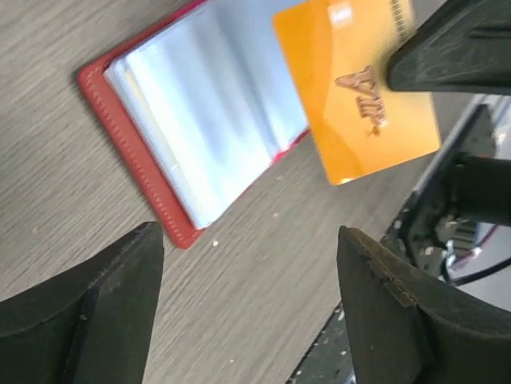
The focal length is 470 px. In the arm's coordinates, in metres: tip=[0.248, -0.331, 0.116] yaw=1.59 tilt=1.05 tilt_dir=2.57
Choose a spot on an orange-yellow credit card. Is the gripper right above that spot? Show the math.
Orange-yellow credit card: at (341, 32)
Where the gripper would land: (106, 205)
Error right in the picture ≈ 0.056 m
Error up in the picture ≈ 0.073 m
Picture right, in the arm's axes = (cos(yaw), sin(yaw)) = (cos(1.59), sin(1.59)) = (-0.019, 1.000)
Picture up, in the arm's axes = (-sin(yaw), cos(yaw)) = (-1.000, -0.019)
Move = error right × picture right + error up × picture up = 0.056 × (-0.019, 1.000) + 0.073 × (-1.000, -0.019) = (-0.074, 0.055) m
New position = tip + move = (0.248, -0.331) + (-0.074, 0.055) = (0.174, -0.276) m
Length of the move = √((-0.074)² + 0.055²) = 0.092 m
Lined up (within 0.02 m)? 0.092 ≥ 0.02, so no
